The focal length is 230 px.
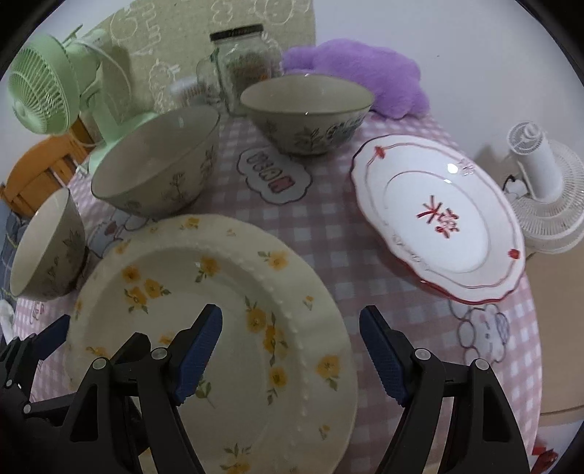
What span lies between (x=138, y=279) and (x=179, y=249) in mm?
43

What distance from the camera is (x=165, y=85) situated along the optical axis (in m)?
0.294

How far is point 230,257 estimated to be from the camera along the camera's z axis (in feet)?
0.418

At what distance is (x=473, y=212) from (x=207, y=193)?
262 mm

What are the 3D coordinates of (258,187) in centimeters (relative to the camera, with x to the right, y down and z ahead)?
(-2.9, -5.7, 19.8)

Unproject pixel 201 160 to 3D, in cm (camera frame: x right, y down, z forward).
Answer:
(-6.2, -6.3, 14.0)

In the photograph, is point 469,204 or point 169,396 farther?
point 469,204

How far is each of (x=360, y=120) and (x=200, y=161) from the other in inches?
5.31

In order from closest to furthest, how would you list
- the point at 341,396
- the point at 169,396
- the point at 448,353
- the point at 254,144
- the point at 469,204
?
1. the point at 169,396
2. the point at 341,396
3. the point at 448,353
4. the point at 469,204
5. the point at 254,144

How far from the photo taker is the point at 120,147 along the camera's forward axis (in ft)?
0.521

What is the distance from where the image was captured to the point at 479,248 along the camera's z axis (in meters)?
0.147

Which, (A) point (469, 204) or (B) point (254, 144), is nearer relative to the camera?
(A) point (469, 204)

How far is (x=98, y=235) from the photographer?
0.188m

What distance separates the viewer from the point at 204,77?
0.748ft

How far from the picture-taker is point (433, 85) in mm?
275

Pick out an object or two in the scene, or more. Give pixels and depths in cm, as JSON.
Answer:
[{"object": "flowered plate", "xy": [238, 358], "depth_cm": 11.8}, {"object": "red-trimmed plate", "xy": [438, 222], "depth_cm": 16.2}, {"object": "jar", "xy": [241, 62], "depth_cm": 20.7}, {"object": "desk", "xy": [328, 204], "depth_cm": 18.4}]

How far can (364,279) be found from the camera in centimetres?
14.8

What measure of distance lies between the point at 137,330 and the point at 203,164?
0.130 m
